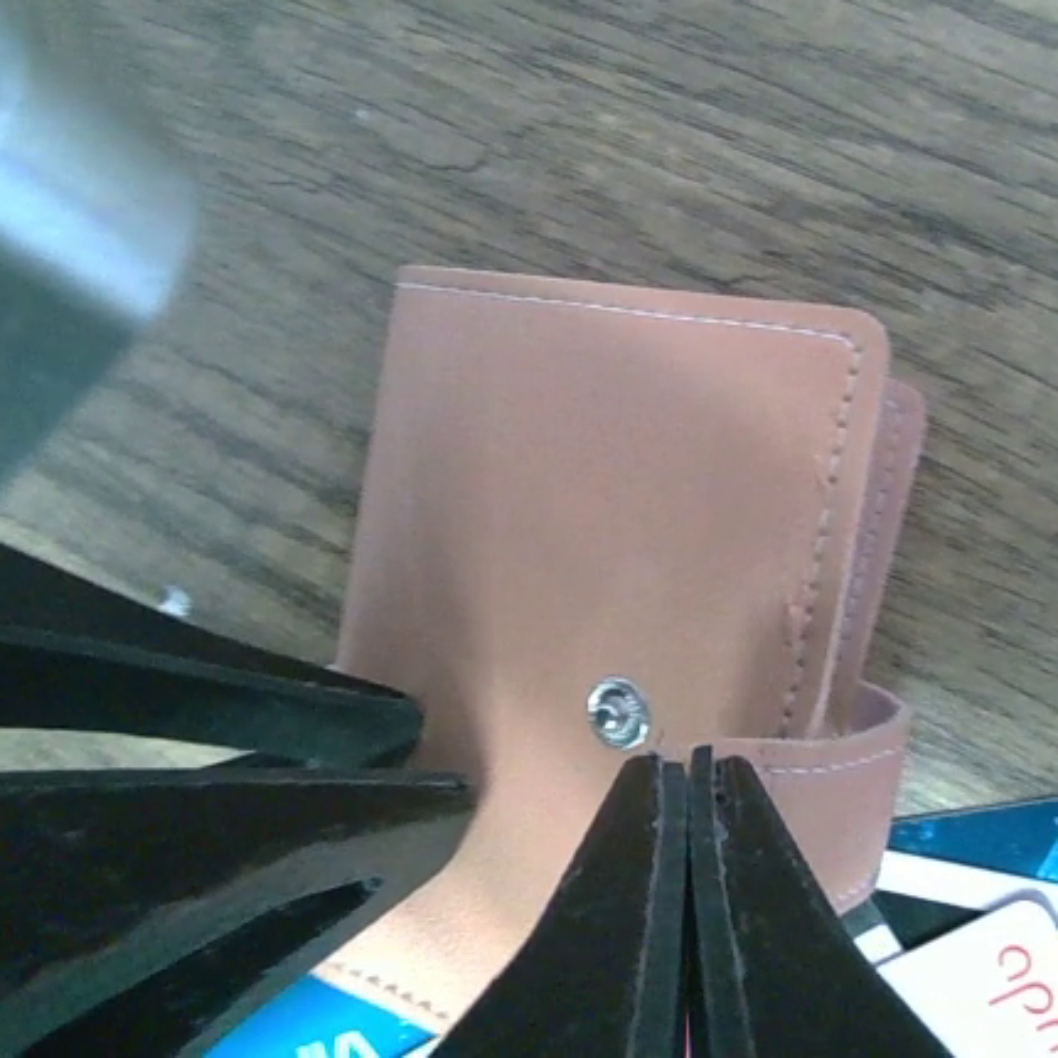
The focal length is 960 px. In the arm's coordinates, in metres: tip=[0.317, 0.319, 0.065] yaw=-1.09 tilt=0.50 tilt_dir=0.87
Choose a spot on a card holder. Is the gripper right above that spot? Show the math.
Card holder: pixel (638, 485)
Going straight down, the gripper lands at: (716, 761)
Gap right in the picture ~ -0.011 m
Gap up in the picture ~ 0.034 m
Picture right, in the arm's axes = (cos(yaw), sin(yaw)) = (cos(-1.09), sin(-1.09)) = (0.462, -0.887)
Picture up, in the arm's axes = (-sin(yaw), cos(yaw)) = (0.887, 0.462)
Move = gap right * picture right + gap up * picture up = -0.011 * (0.462, -0.887) + 0.034 * (0.887, 0.462) = (0.025, 0.025) m
New position = tip + move = (0.317, 0.319) + (0.025, 0.025) = (0.342, 0.344) m
Distance to move = sqrt(0.025**2 + 0.025**2) = 0.035 m
Lined up (within 0.02 m)? 0.035 >= 0.02, so no
